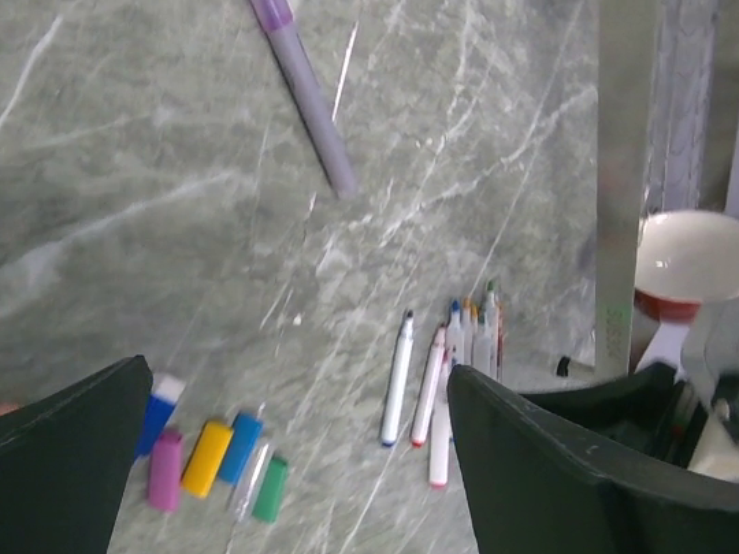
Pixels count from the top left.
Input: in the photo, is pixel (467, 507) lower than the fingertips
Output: Yes.
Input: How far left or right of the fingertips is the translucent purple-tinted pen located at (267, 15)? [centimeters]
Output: Around 1.5 cm left.
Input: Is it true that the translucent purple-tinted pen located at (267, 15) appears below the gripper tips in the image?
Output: No.
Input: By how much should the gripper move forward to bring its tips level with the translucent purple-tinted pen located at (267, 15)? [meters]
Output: Close to 0.130 m.
